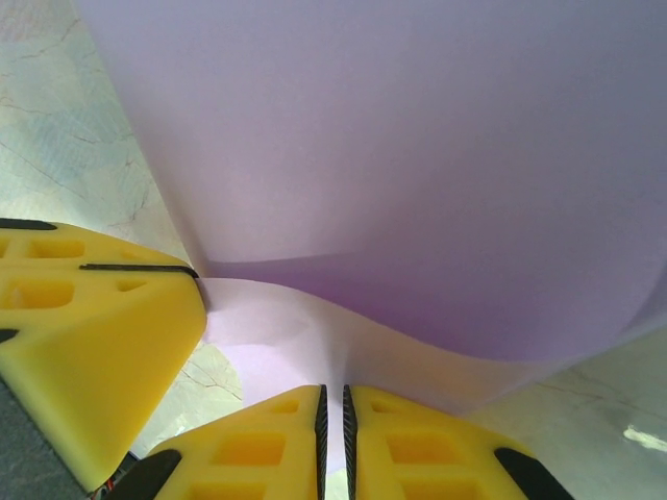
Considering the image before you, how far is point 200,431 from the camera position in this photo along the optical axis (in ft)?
0.227

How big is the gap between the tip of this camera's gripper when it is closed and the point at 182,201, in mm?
61

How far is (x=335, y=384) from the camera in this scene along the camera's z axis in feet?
0.309

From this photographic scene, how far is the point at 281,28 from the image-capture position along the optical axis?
6.2 centimetres

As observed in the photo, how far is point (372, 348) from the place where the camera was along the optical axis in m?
0.083

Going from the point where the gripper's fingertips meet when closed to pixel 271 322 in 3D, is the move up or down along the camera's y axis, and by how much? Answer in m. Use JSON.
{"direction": "up", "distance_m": 0.018}

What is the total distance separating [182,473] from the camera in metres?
0.058

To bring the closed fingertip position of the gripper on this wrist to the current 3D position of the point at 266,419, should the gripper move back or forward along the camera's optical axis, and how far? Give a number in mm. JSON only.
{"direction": "back", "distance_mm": 20}

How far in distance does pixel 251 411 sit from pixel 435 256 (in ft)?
0.145

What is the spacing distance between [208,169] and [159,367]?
0.140 feet

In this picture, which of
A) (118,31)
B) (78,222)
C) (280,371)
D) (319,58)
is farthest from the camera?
(78,222)

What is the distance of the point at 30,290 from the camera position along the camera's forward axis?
74mm

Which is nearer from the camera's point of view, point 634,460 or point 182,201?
point 634,460

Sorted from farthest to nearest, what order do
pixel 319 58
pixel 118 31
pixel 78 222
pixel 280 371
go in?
1. pixel 78 222
2. pixel 280 371
3. pixel 118 31
4. pixel 319 58

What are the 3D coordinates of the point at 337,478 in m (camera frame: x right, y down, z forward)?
(0.003, 0.068, 0.121)

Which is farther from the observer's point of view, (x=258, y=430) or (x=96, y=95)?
(x=96, y=95)

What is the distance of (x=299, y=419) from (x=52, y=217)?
0.142 metres

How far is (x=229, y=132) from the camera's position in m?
0.080

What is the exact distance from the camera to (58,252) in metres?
0.091

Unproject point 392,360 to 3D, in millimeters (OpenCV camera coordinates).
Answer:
(13, 22, 81)

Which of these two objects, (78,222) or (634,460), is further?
(78,222)

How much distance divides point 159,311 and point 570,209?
0.240 feet

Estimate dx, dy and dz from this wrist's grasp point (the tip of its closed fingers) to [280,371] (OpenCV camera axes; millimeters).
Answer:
(-14, -3, 16)

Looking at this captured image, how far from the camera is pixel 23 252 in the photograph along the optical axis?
3.29 inches

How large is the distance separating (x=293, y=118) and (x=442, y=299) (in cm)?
4.0

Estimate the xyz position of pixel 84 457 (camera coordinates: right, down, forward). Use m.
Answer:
(-0.041, 0.035, 0.068)
